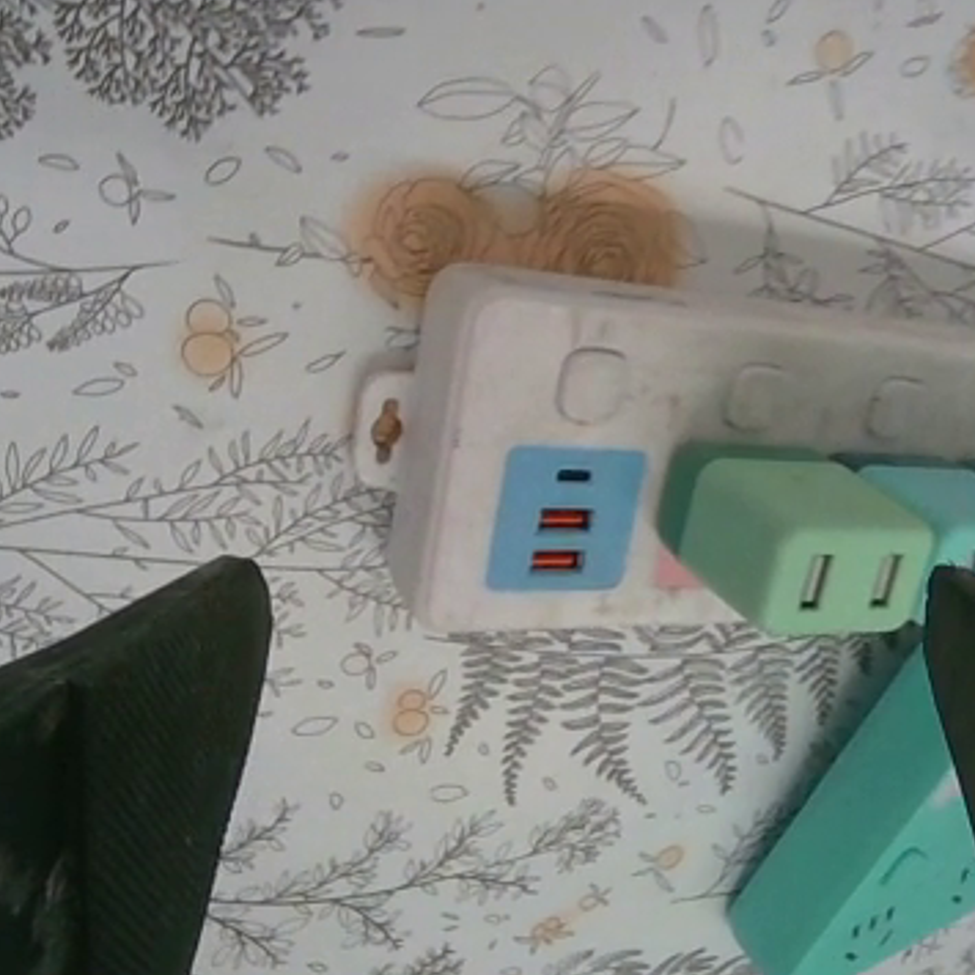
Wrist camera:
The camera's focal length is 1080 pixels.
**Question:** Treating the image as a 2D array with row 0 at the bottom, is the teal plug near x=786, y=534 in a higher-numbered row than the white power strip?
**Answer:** no

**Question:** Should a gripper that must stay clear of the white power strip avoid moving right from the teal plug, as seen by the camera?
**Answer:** no

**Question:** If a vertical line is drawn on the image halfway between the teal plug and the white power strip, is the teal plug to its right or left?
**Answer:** right

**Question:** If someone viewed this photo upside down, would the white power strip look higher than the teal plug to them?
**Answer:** no

